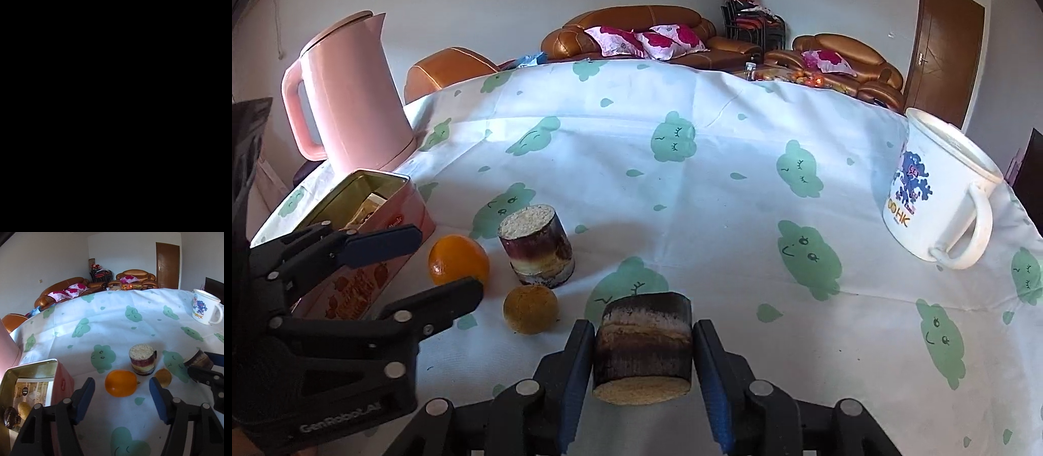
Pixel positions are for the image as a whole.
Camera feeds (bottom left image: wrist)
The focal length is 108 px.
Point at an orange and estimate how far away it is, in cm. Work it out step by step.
Position in the image: (120, 385)
Edges: (104, 383), (138, 383)
Size in the image = 138 - 104 = 34 px
True size ≈ 4.0 cm
Depth = focal length × true size / size in the image = 108 × 4.0 / 34 = 12.7 cm
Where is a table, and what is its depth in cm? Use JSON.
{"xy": [107, 323], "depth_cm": 26.2}
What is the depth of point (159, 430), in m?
0.095
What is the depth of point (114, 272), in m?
3.242
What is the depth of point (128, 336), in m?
0.222
